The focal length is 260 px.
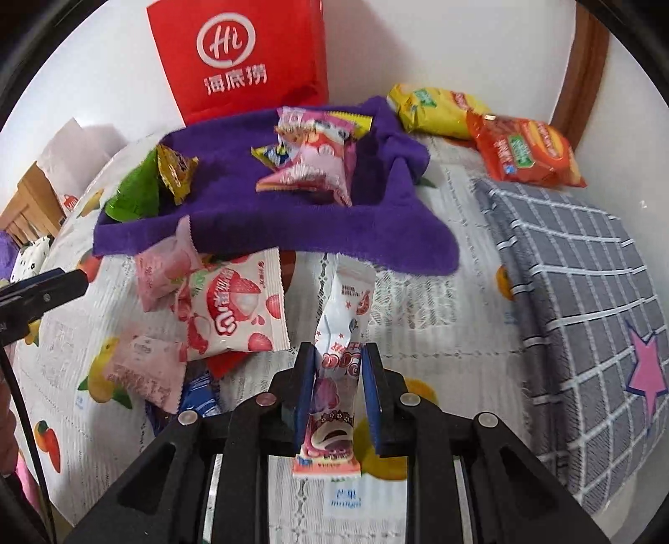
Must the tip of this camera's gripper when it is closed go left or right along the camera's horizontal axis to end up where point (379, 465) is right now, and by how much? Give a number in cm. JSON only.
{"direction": "right", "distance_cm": 2.2}

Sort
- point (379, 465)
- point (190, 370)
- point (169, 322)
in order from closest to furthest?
point (379, 465) → point (190, 370) → point (169, 322)

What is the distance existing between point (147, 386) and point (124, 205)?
18.0 centimetres

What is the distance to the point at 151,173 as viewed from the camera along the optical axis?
19.8 centimetres

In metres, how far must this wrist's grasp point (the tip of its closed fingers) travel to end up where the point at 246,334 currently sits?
0.06

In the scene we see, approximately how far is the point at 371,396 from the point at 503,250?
0.575 ft

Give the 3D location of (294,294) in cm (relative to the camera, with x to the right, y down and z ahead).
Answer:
(-3.2, 0.6, 18.0)

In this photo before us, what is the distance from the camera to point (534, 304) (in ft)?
0.49

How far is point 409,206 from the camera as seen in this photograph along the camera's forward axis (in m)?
0.17

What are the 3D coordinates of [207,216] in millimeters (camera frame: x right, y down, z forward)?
(-103, -53, 176)

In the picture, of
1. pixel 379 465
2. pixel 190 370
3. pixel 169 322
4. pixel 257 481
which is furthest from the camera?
pixel 169 322

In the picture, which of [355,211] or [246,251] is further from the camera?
[246,251]

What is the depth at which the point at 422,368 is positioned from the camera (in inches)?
6.02

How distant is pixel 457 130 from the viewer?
28.2 centimetres

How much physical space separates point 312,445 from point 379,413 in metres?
0.04

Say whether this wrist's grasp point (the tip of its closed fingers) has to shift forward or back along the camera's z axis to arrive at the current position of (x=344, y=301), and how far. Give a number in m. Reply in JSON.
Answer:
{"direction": "back", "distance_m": 0.023}

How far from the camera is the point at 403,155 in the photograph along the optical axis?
20.7 cm

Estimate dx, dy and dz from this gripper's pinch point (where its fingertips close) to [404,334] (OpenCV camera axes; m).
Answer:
(0.042, -0.004, 0.036)

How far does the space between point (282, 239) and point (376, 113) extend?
8.47 inches

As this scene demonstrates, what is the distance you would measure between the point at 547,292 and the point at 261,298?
195 mm

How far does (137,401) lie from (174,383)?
0.06 meters

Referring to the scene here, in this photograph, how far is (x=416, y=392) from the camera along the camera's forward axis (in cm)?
14.5

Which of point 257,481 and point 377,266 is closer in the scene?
point 257,481

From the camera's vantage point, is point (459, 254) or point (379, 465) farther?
point (459, 254)

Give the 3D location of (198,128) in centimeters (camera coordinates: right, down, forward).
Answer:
(-20.7, -23.0, 28.4)

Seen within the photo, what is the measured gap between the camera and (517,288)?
166mm

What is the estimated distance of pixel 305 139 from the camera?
6.74 inches
